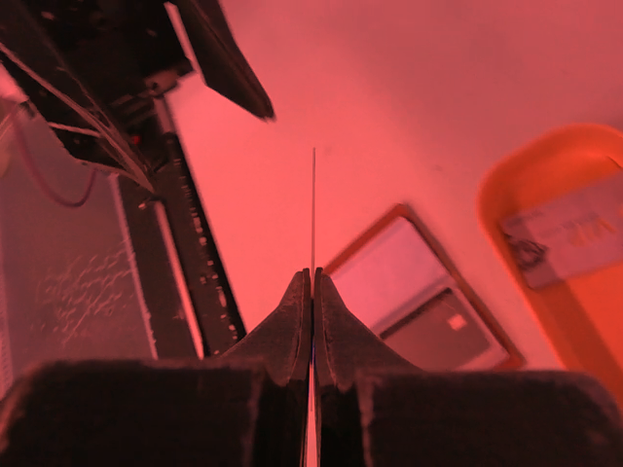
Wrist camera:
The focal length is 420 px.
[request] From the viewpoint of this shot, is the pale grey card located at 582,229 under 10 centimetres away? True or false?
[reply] false
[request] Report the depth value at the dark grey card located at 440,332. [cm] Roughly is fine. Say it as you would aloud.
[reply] thirty-two centimetres
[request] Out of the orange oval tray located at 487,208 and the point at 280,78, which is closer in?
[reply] the orange oval tray located at 487,208
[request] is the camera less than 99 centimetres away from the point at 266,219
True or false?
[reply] true
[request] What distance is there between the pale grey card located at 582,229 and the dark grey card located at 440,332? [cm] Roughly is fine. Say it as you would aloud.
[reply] twelve centimetres
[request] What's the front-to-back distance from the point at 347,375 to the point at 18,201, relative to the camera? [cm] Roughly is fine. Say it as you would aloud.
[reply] seventy-two centimetres
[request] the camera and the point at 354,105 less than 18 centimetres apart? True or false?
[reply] false
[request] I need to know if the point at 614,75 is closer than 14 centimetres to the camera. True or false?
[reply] false
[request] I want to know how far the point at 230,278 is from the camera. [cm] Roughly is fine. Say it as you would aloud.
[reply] forty-six centimetres
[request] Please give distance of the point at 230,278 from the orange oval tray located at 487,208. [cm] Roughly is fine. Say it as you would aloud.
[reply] twenty-eight centimetres
